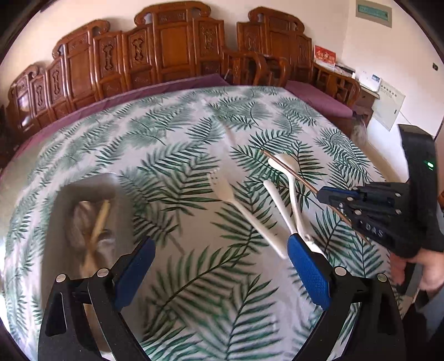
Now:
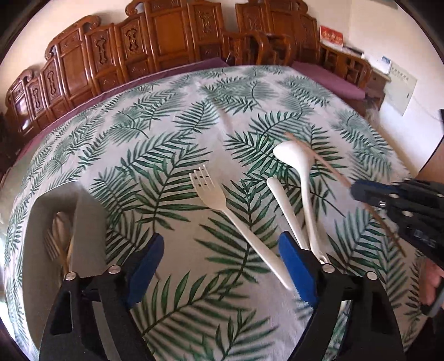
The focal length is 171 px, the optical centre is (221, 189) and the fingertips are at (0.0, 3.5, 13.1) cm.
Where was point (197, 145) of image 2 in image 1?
[208, 154]
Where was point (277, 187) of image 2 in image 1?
[271, 187]
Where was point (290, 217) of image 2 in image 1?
[281, 208]
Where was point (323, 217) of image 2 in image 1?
[307, 210]
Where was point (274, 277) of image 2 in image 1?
[272, 249]
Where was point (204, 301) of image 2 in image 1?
[220, 269]
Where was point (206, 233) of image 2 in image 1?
[220, 218]
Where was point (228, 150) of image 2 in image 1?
[233, 159]
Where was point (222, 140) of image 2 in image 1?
[228, 151]
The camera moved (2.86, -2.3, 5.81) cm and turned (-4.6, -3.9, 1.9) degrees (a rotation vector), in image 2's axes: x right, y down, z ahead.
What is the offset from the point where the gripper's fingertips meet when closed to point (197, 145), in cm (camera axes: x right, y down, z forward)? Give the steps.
Match in image 1: (208, 154)
Lens distortion: small
Without the rotation = (208, 154) rotated by (4.6, 3.9, -1.9) degrees = (218, 140)
Parallax in x = 218 - 197 = 21 px
Pixels from centre = 218 - 221 = -3 px
Depth = (focal length × move right - pixels from centre × move ahead) / parallax = (171 × 2.86 - (-3) × 5.81) / 21 = (489.06 - (-17.43)) / 21 = 506.49 / 21 = 24.1 cm
Right of the camera ≈ -3.5 cm
Down from the camera ≈ -6.4 cm
From the fingertips = (right, down, depth) - fingertips = (-3.5, -6.4, 24.1) - (0.0, 3.5, 13.1) = (-3.5, -9.9, 11.0) cm
Would the fingertips close on that exact spot? no
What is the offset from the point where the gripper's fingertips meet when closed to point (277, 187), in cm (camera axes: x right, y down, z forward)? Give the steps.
Match in image 1: (271, 187)
Lens distortion: small
Without the rotation = (271, 187) rotated by (4.6, 3.9, -1.9) degrees = (284, 171)
Parallax in y = 171 - 187 = -16 px
Pixels from centre = 171 - 189 = -18 px
Depth = (focal length × move down - pixels from centre × move ahead) / parallax = (171 × (-2.3) - (-18) × 5.81) / (-16) = (-393.3 - (-104.58)) / (-16) = -288.72 / (-16) = 18.0 cm
Right of the camera ≈ 6.1 cm
Down from the camera ≈ -0.1 cm
From the fingertips = (right, down, depth) - fingertips = (6.1, -0.1, 18.0) - (0.0, 3.5, 13.1) = (6.1, -3.6, 4.9) cm
Would the fingertips close on that exact spot? no
